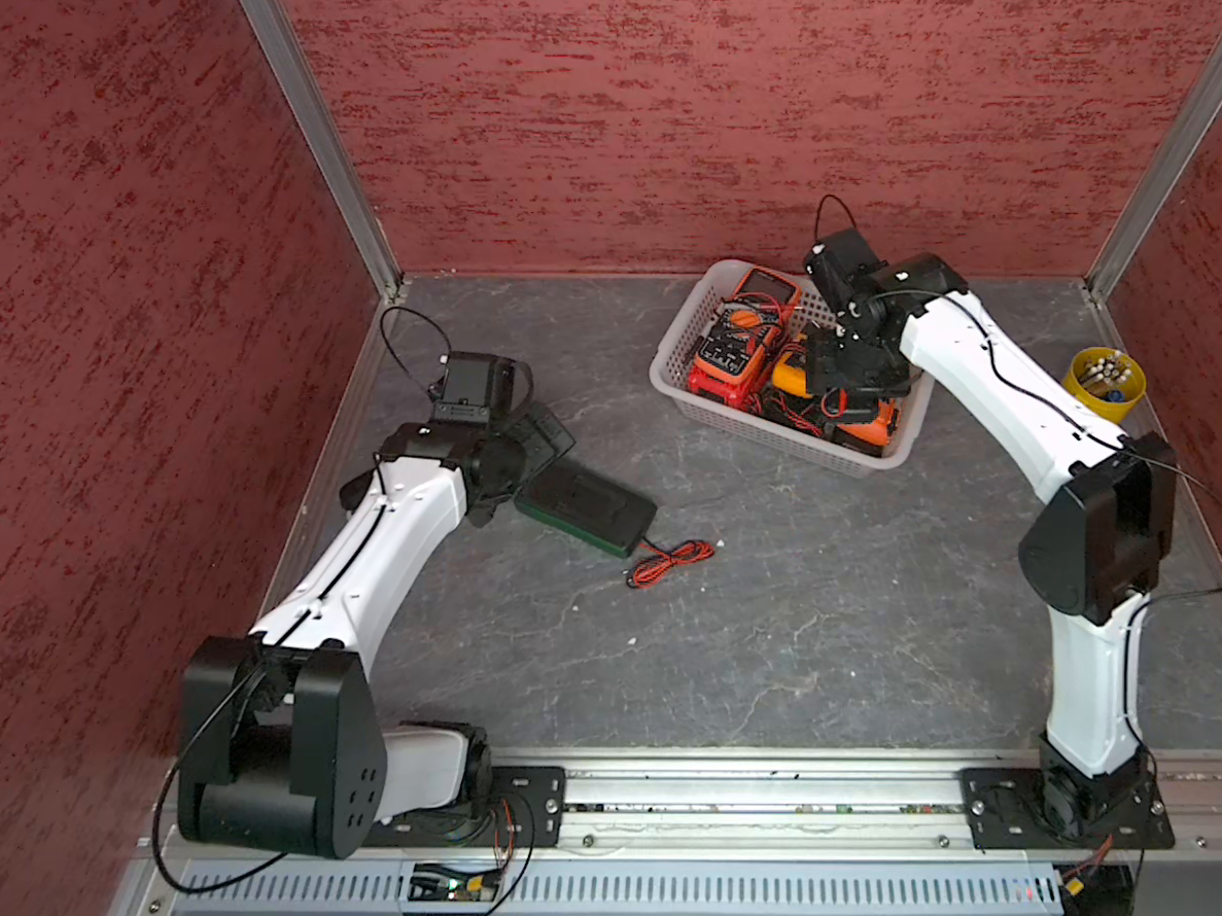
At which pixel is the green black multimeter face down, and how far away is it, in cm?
(613, 517), 92.8 cm
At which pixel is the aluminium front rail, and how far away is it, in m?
(618, 807), 0.767 m
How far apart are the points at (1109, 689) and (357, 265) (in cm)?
114.8
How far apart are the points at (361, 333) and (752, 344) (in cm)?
66.6
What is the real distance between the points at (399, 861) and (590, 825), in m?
0.185
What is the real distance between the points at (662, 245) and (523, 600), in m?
0.591
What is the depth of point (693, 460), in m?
1.023
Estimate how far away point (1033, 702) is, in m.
0.825
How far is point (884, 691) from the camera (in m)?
0.831
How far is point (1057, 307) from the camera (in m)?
1.202
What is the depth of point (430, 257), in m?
1.247
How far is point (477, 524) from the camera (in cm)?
79.8
